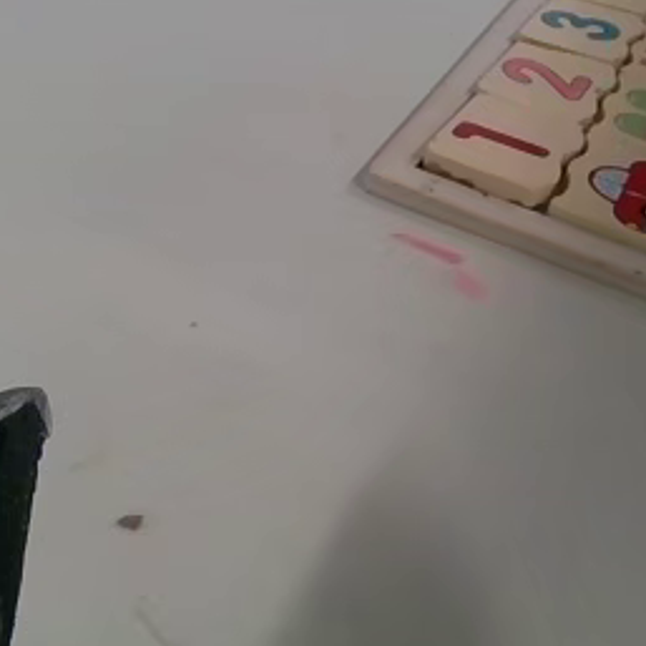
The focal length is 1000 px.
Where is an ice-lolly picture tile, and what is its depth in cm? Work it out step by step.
Pixel: (576, 26)
Edge pixels: (534, 15), (631, 40)
Span in pixels = √((631 − 534)² + (40 − 15)²) = 100 px
Actual span ≈ 2.7 cm
Distance = focal length × actual span ÷ span in pixels = 1000 × 2.7 ÷ 100 = 27.0 cm
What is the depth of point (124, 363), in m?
0.161
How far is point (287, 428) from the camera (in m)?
0.156
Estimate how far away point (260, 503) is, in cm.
14.4
